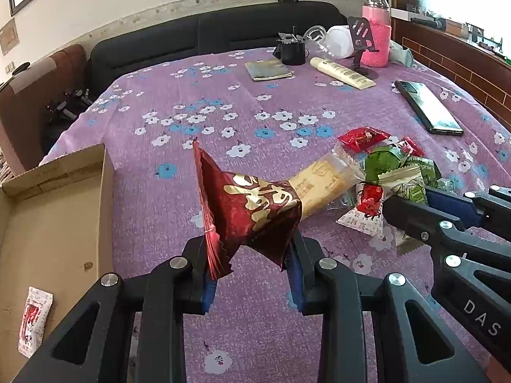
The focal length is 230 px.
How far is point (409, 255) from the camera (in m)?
0.140
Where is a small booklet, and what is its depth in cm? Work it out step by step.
Pixel: (264, 70)
Opposite edges: (248, 72), (287, 68)
Size in pixels = sqrt((287 - 248)^2 + (72 - 68)^2) = 39 px
Physical size ≈ 8.2 cm
Distance = focal length * physical size / size in pixels = 230 * 8.2 / 39 = 48.4 cm
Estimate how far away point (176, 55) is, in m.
1.307
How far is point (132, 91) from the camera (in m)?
0.475
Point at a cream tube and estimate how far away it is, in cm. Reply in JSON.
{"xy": [345, 75], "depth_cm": 38.5}
